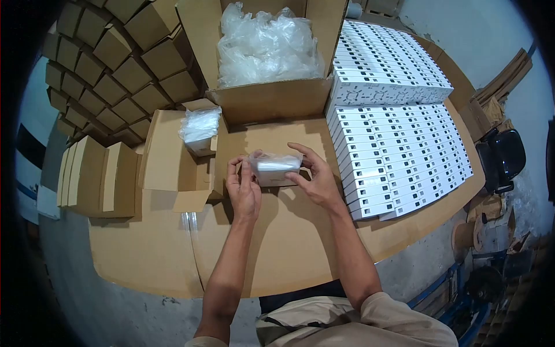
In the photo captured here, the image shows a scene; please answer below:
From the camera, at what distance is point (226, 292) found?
27.5cm

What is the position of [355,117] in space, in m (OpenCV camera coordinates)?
(0.167, -0.112, 0.419)

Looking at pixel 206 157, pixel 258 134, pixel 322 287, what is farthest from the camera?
pixel 258 134

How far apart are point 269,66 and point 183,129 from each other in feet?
0.803

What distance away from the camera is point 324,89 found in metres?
0.417

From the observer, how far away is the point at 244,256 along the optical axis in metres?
0.324

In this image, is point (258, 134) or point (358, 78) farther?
point (258, 134)

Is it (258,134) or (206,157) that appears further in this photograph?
(258,134)

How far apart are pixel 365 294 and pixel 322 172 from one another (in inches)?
11.55

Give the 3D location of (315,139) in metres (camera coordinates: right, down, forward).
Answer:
(0.072, -0.061, 0.480)

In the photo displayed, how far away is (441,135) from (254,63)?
0.610 m

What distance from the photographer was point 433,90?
1.342 feet

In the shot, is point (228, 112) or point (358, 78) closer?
point (358, 78)

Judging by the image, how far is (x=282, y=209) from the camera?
0.410 m

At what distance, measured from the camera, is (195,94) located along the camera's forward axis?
39.1 centimetres

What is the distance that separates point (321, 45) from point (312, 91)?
141 mm

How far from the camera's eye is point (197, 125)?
1.205 ft

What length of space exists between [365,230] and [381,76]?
0.397m

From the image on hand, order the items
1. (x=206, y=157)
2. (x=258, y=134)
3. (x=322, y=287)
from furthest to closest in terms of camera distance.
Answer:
(x=258, y=134) → (x=206, y=157) → (x=322, y=287)

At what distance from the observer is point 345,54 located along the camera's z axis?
0.393m

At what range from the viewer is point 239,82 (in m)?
0.375

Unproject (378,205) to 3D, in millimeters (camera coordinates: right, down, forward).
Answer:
(191, 93, 338)

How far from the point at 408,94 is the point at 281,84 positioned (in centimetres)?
37.6
